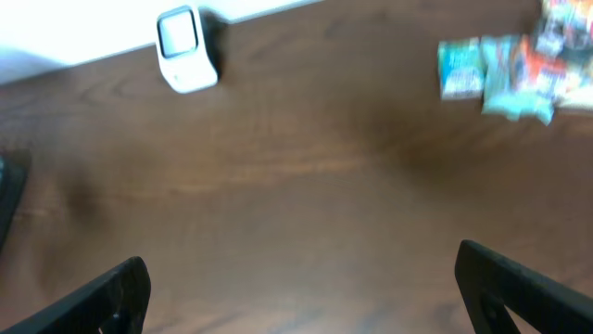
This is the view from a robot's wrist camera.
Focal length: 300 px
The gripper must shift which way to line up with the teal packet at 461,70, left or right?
I'd say right.
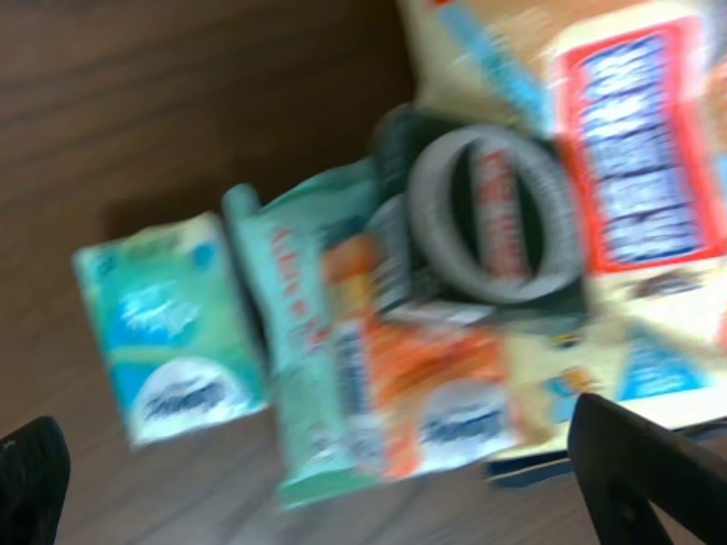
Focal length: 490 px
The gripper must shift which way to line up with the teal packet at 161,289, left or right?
I'd say left.
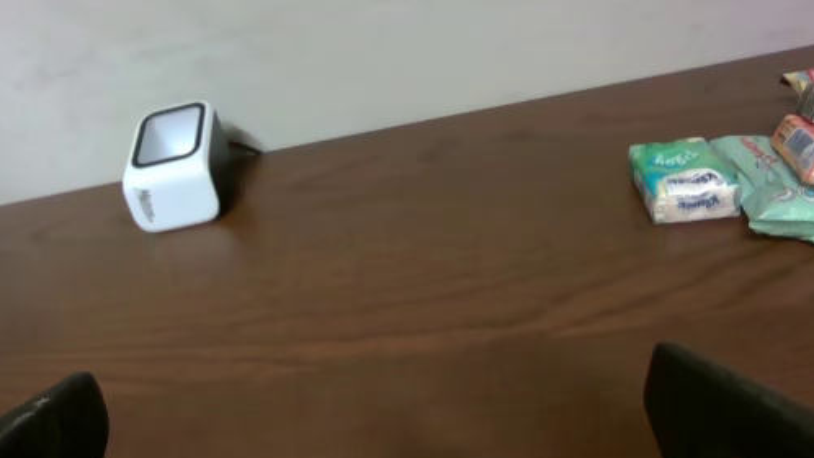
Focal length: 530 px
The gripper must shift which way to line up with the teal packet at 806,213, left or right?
I'd say right.
